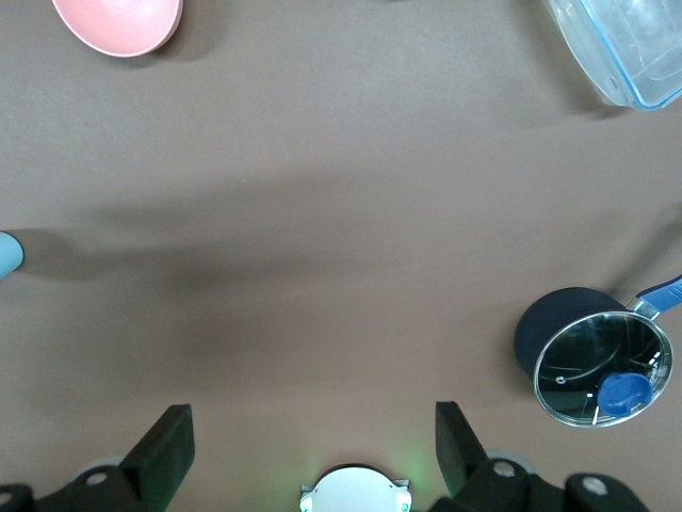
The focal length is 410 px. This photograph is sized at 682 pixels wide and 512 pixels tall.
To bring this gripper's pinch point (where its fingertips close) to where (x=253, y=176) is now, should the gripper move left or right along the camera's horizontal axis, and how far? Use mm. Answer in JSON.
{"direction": "left", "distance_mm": 105}

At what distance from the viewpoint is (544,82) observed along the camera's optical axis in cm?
48.2

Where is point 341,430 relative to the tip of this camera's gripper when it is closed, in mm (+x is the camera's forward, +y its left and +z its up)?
(485, -7, -213)

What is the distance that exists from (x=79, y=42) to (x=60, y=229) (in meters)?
0.24

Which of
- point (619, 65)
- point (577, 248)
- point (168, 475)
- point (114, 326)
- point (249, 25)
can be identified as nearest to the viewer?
point (168, 475)

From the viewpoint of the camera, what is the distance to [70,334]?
23.94 inches

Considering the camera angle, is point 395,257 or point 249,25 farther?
point 395,257

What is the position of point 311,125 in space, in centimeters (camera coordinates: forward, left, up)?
(50.5, 3.9, 16.2)

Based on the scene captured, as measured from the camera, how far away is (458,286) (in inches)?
22.35

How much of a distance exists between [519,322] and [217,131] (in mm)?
481

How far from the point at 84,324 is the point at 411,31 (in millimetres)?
597

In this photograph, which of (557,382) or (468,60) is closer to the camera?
(468,60)

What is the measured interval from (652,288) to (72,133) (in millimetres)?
746

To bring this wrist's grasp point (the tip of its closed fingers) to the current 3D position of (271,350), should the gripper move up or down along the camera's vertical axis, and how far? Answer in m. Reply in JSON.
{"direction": "down", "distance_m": 0.076}

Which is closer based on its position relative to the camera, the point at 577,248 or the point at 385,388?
the point at 577,248

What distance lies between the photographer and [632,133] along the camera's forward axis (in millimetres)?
497

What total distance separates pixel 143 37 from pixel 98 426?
1.918 ft

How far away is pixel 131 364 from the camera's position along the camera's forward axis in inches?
24.46

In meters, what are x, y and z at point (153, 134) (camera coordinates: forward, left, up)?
(0.514, 0.238, 0.154)

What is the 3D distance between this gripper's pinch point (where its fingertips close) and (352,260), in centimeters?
40.0

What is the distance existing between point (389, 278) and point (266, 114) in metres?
0.27

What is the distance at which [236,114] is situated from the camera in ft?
1.65

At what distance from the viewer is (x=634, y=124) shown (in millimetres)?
493

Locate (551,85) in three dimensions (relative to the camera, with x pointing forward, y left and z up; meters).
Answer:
(0.483, -0.245, 0.203)

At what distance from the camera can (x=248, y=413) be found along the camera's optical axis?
643 mm

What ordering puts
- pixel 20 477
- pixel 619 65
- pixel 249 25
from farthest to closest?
pixel 20 477 → pixel 249 25 → pixel 619 65

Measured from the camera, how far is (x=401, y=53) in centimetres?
47.7
